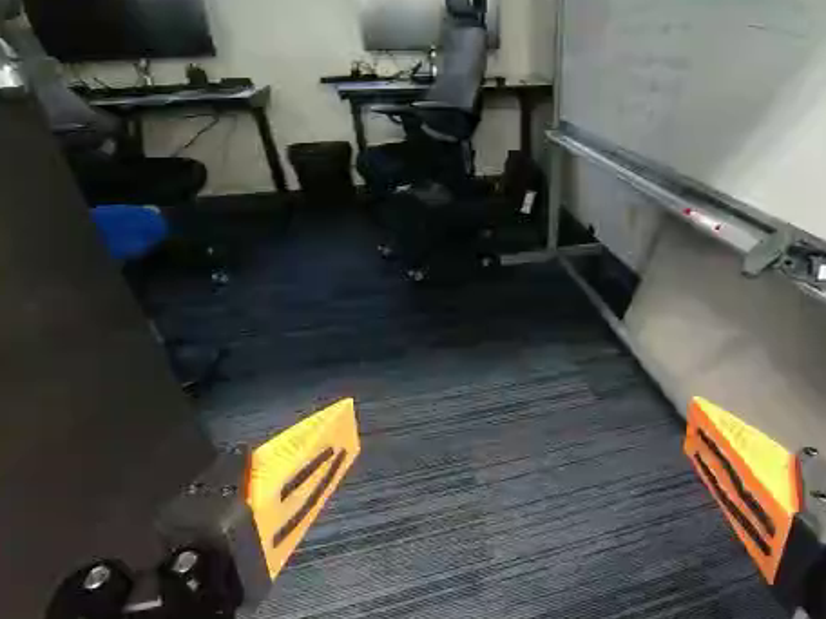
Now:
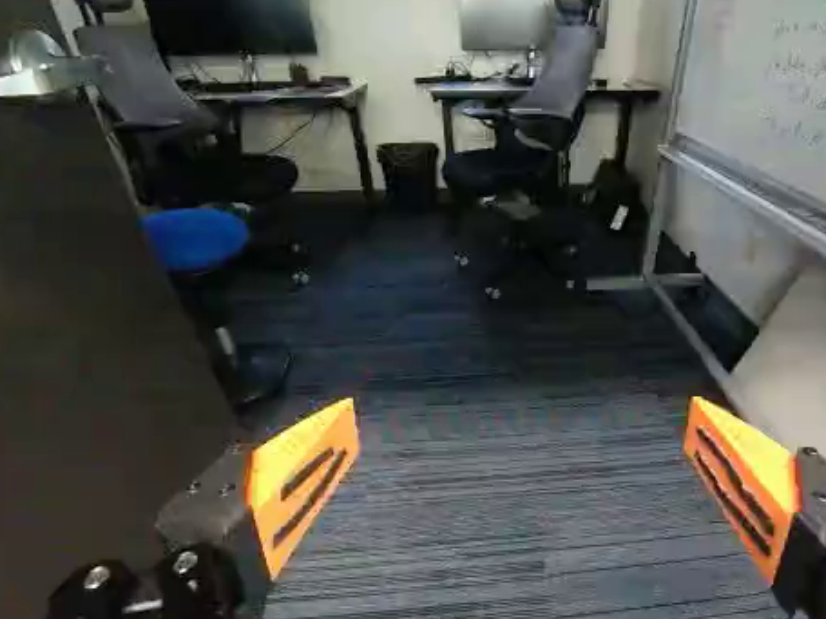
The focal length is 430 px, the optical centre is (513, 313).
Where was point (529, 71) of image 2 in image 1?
[432, 70]
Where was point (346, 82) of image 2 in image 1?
[249, 83]
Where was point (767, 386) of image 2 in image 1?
[648, 326]
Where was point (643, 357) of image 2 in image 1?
[552, 316]
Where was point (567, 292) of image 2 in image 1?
[484, 269]
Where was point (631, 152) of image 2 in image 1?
[534, 144]
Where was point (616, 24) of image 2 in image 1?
[509, 26]
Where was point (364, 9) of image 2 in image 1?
[262, 12]
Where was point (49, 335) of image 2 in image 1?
[29, 288]
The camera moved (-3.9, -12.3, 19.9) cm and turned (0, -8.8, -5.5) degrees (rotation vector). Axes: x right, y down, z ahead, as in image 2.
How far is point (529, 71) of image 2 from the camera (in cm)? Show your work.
Match in image 1: (432, 70)
Lens distortion: small
Without the rotation = (432, 70) rotated by (0, 8.8, 5.5) degrees = (522, 70)
Shift in x = 522 - 529 = -7 px, too small to triangulate
Depth ~ 264.6 cm
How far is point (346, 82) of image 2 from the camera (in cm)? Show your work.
Match in image 1: (249, 83)
Lens distortion: small
Without the rotation = (249, 83) rotated by (0, 8.8, 5.5) degrees = (353, 80)
Shift in x = 353 - 346 = 7 px, too small to triangulate
Depth ~ 260.4 cm
